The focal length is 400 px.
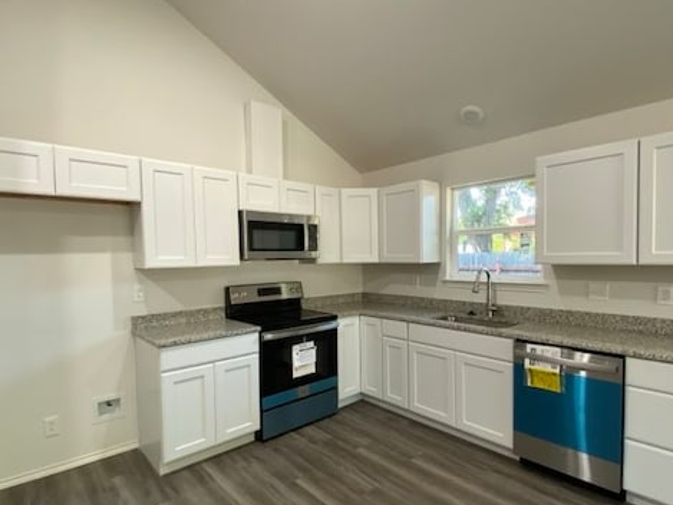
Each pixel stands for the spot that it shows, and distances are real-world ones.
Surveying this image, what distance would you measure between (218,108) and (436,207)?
2.11 meters

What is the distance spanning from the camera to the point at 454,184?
3.69m

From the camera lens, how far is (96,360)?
2.90 metres

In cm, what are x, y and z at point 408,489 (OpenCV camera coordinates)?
(44, 146, 236)

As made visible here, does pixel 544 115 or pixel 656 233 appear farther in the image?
pixel 544 115

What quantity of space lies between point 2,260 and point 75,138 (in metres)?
0.89

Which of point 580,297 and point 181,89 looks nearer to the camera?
point 580,297

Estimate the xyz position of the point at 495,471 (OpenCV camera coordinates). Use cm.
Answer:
(106, 145, 251)

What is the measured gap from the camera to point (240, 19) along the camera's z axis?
10.4 ft

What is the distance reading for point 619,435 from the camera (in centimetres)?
208

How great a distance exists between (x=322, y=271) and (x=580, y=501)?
2879 mm

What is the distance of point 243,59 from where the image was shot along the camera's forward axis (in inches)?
140

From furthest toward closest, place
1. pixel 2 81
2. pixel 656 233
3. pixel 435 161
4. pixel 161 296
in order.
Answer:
pixel 435 161
pixel 161 296
pixel 2 81
pixel 656 233

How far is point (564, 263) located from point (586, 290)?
0.38m

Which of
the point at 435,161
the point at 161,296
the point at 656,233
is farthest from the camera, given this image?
the point at 435,161

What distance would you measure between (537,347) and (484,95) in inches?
73.5

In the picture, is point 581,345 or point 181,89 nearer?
point 581,345

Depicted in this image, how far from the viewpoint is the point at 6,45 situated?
264 centimetres

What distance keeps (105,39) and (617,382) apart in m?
3.96

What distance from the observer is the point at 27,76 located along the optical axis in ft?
8.86

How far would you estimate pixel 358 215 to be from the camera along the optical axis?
399 centimetres

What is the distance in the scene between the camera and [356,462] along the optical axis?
8.84 feet

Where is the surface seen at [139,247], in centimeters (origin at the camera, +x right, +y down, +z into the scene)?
(-134, -3, 289)
